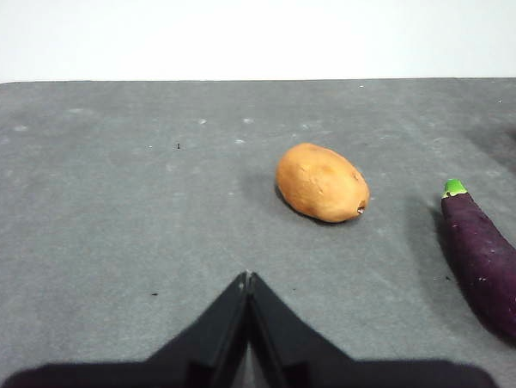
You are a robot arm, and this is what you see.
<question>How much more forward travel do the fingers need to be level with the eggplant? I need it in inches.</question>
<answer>Approximately 5.0 in</answer>
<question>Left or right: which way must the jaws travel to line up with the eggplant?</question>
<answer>Right</answer>
